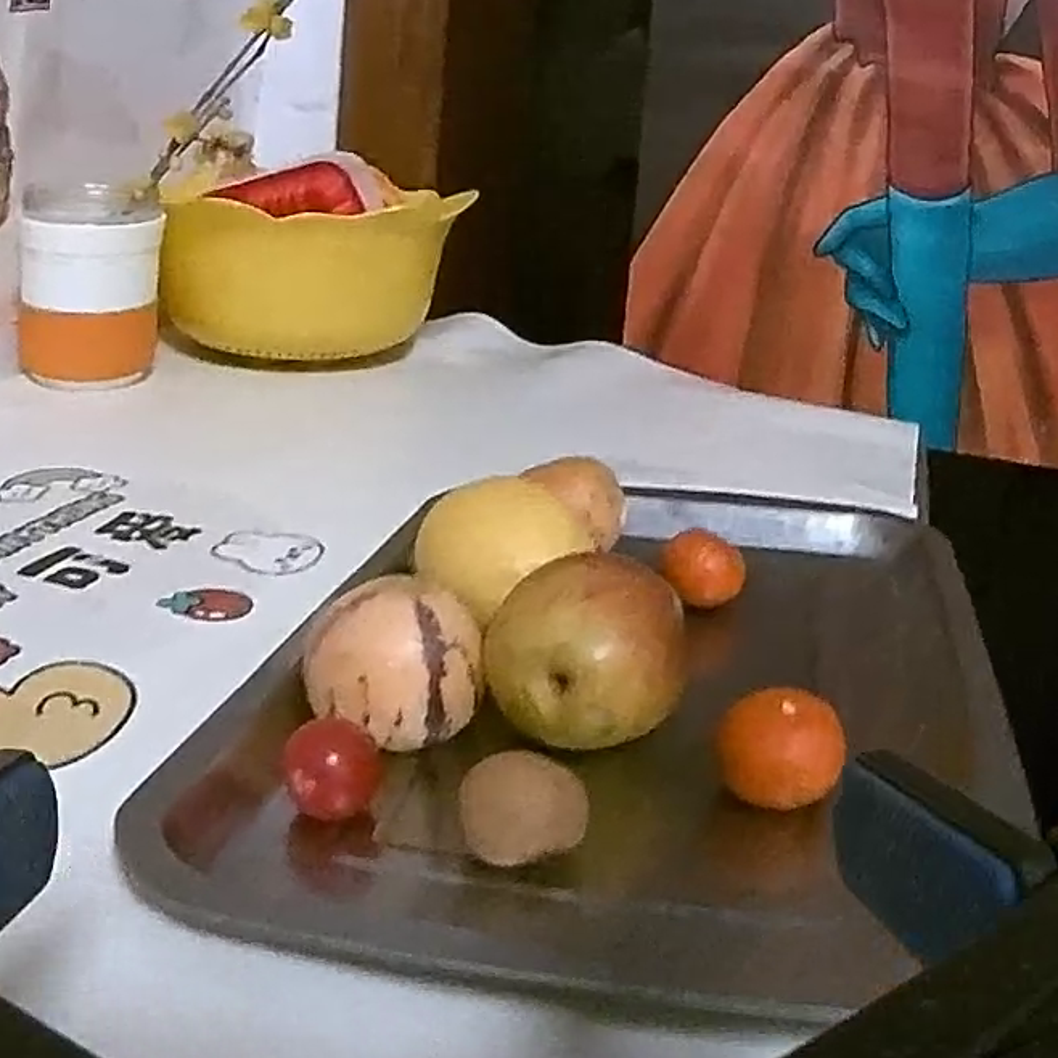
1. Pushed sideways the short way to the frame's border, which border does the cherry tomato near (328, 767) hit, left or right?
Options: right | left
left
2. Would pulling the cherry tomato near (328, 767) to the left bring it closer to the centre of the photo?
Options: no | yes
no
